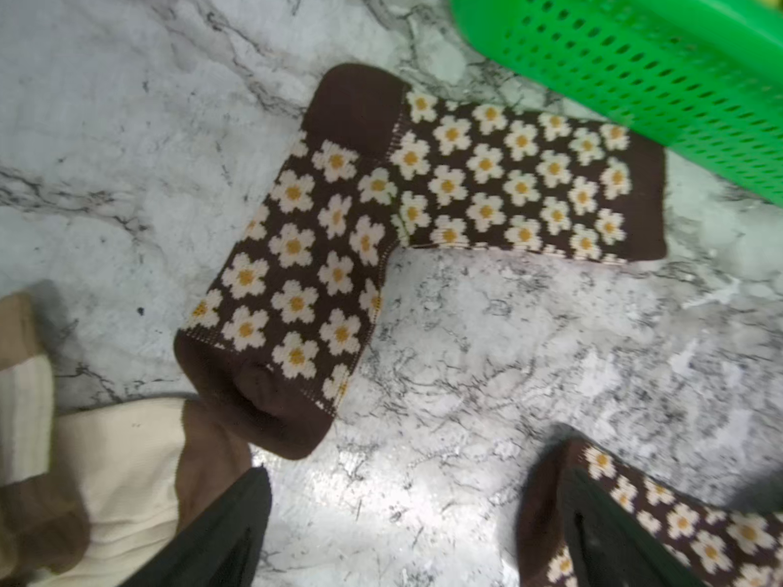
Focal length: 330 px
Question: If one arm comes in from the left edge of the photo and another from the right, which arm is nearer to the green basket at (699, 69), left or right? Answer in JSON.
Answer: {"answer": "right"}

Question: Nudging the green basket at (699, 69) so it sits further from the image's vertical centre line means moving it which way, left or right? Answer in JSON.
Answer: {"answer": "right"}

